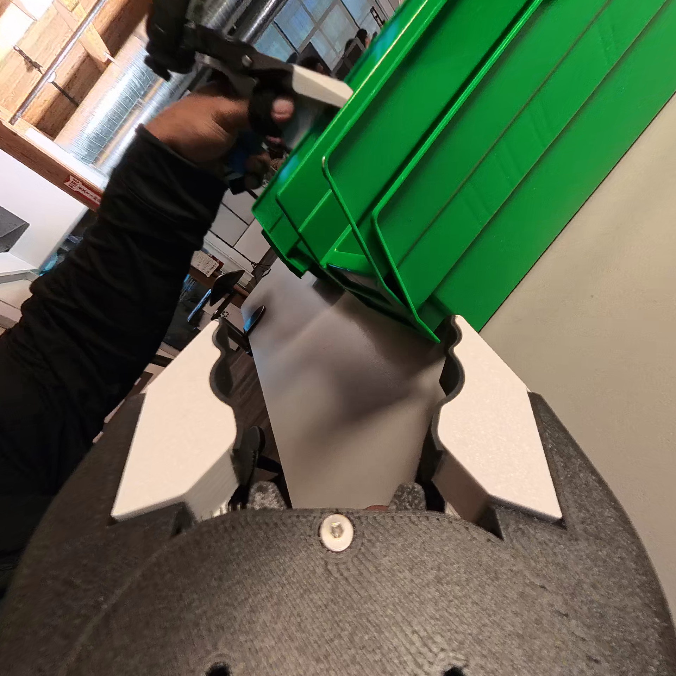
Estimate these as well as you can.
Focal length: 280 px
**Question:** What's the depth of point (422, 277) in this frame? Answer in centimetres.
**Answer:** It's 13.3 centimeters away.

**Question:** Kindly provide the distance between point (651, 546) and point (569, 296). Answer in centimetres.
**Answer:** Somewhere around 10.3 centimeters.

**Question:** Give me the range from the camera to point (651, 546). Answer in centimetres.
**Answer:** I'd say 8.3 centimeters.

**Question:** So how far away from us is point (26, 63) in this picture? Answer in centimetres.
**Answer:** Looks like 293.3 centimeters.

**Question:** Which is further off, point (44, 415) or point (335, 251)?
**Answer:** The farther one is point (44, 415).

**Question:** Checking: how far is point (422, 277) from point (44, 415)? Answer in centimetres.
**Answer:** Around 39.2 centimeters.

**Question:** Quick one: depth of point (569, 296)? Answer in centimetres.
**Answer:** Looks like 14.1 centimeters.

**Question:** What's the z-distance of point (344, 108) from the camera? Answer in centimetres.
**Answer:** The camera is 17.1 centimeters from point (344, 108).

